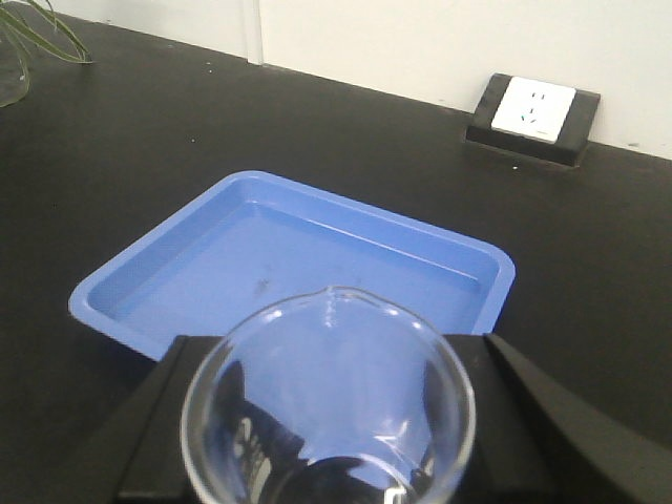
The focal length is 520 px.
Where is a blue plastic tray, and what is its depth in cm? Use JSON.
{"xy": [265, 238], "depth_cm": 54.5}
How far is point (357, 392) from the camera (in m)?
0.118
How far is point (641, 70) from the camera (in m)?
0.666
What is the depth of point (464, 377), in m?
0.096
